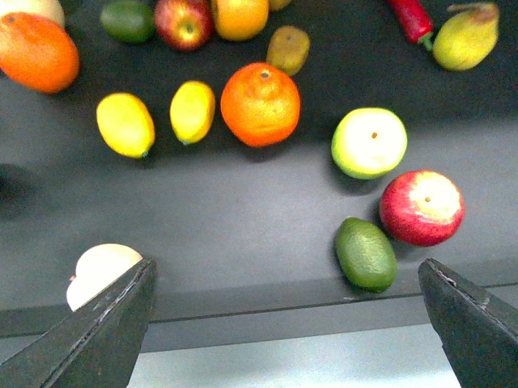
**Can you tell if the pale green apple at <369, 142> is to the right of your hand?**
Yes.

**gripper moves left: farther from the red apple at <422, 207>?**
Yes.

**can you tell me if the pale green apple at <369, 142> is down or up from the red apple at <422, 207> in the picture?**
Up.

